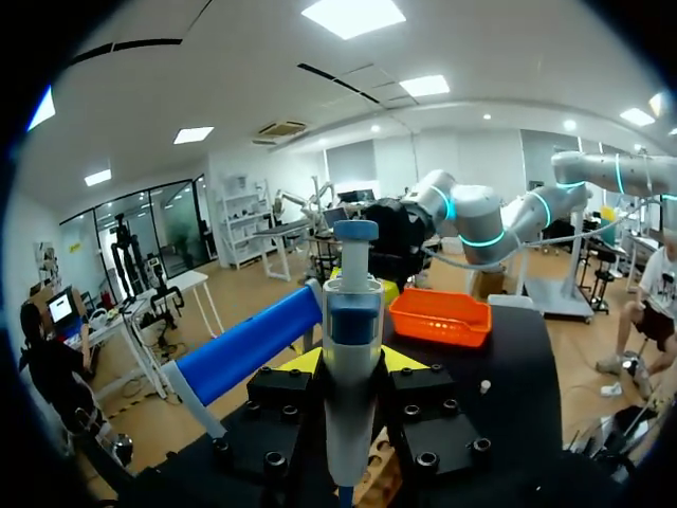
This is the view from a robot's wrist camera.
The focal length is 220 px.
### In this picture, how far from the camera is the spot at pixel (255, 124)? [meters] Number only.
3.029

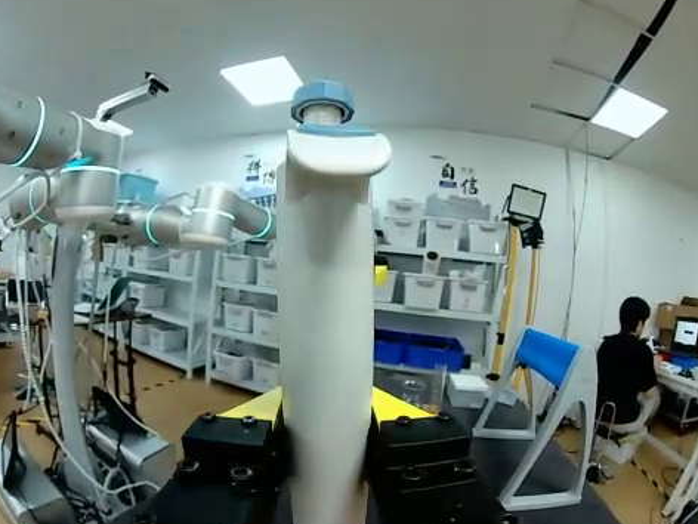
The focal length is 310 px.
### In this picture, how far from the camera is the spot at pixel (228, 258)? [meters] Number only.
2.531

